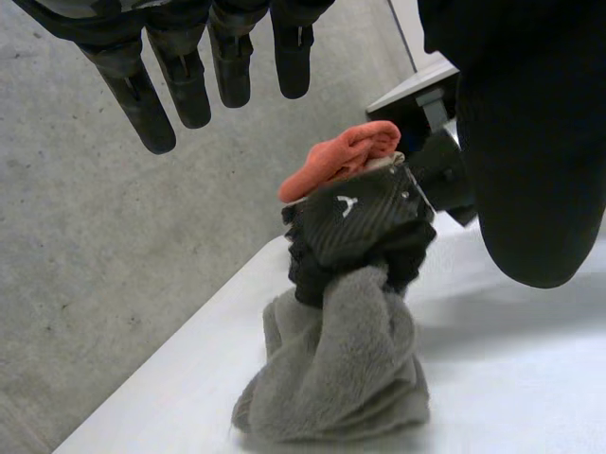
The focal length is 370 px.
distance between the spot at (565, 309) and the grey cloth at (341, 378)	224 millimeters
camera-to-grey cloth at (341, 378) distance	258 millimeters
the spot at (441, 341) camera range	369 millimeters
lens-to-spot at (565, 309) distance	331 millimeters
